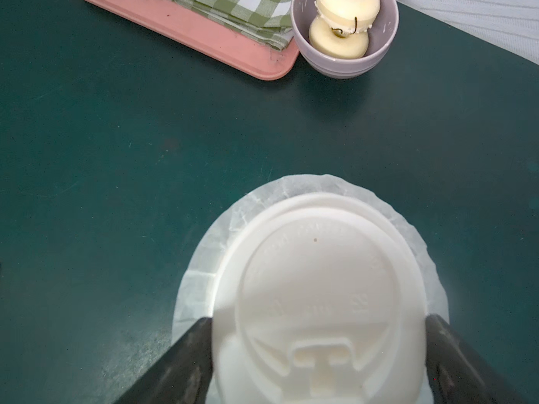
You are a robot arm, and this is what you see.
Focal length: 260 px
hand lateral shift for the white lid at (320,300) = 0.4 centimeters right
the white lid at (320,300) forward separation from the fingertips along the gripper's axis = 0.7 centimeters
